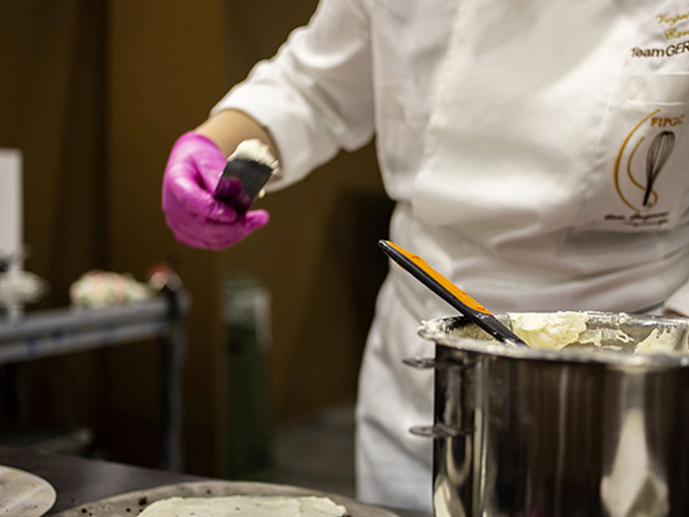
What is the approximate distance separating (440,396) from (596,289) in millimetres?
586

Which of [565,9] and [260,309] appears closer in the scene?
[565,9]

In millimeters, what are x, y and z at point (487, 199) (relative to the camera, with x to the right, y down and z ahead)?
(190, -79, 1084)

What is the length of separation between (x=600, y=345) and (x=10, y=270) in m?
2.65

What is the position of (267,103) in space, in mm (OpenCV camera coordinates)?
(-123, -247, 1304)

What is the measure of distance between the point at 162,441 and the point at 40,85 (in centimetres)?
167

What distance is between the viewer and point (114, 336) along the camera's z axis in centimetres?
278

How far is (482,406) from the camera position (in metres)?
0.53

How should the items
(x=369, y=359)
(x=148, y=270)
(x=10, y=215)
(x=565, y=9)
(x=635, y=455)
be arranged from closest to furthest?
(x=635, y=455)
(x=565, y=9)
(x=369, y=359)
(x=10, y=215)
(x=148, y=270)

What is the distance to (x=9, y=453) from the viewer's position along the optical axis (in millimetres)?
1023

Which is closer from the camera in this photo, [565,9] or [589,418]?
[589,418]

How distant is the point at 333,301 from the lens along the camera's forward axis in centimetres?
521

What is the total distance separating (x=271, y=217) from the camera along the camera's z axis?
4.54m

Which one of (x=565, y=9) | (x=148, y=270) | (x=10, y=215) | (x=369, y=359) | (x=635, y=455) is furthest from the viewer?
(x=148, y=270)

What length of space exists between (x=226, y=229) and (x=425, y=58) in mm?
382

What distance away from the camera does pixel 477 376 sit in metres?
0.53

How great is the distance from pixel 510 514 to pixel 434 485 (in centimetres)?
10

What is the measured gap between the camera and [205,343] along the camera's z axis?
384 centimetres

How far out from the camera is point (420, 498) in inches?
46.3

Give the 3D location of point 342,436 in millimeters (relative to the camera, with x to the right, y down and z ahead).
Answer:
(-14, 1038, 4776)

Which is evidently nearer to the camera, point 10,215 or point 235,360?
point 10,215

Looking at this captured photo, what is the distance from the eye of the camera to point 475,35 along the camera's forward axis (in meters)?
1.14

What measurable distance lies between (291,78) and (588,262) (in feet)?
1.91
